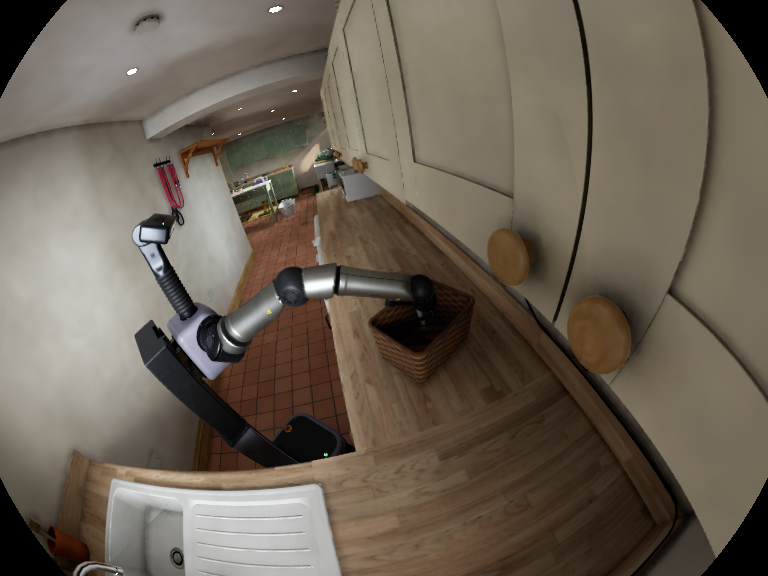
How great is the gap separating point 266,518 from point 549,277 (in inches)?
29.69

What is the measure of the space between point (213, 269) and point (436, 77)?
289.4 centimetres

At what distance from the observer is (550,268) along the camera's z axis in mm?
214

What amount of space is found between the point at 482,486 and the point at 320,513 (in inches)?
14.81

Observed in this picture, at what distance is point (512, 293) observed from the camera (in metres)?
0.798

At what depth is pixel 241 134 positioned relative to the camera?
525.0cm

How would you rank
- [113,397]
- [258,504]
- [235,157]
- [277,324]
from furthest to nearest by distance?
[235,157]
[277,324]
[113,397]
[258,504]

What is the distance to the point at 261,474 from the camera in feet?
1.678

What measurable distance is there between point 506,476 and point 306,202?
22.054ft

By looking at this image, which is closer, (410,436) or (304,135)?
(410,436)

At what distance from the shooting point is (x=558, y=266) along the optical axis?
7.95 inches

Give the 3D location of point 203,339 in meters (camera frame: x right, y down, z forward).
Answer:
(-0.491, 0.140, 0.575)

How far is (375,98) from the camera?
0.576m

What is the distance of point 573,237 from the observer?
17.4 cm

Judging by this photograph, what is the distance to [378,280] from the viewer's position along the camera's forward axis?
0.558m

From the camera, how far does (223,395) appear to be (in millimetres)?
1777

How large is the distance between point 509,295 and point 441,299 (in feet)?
0.768

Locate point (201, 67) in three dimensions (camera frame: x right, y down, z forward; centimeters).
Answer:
(-120.0, -145.0, 93.8)

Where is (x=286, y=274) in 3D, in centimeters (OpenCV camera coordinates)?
(-20.5, -2.8, 51.7)

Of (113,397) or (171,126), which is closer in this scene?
(113,397)

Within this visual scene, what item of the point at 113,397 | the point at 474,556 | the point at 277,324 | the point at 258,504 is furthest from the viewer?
the point at 277,324

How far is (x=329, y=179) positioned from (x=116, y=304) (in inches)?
207.38

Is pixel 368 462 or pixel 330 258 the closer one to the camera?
pixel 368 462
